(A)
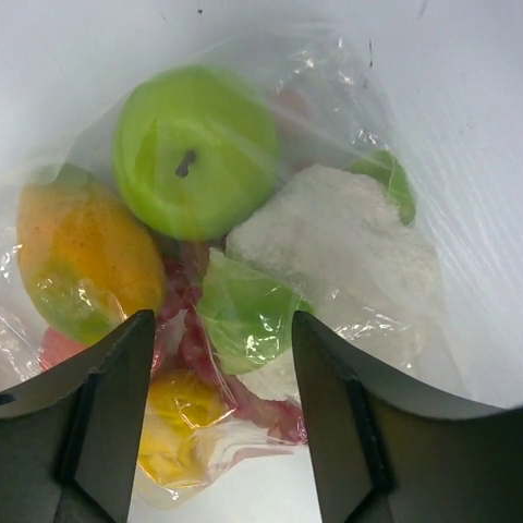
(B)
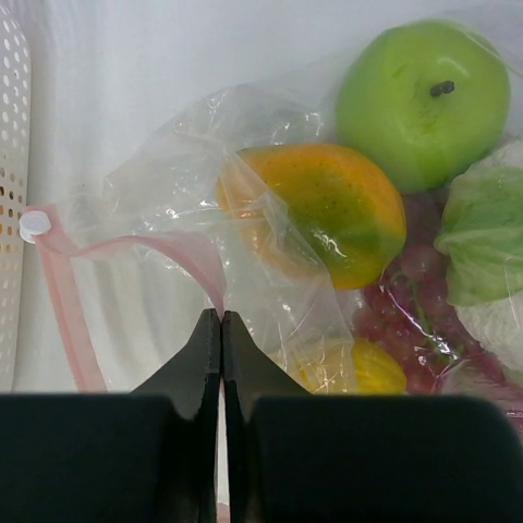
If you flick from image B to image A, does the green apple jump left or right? Left
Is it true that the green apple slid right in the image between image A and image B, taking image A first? Yes
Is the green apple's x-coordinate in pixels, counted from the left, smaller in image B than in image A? No
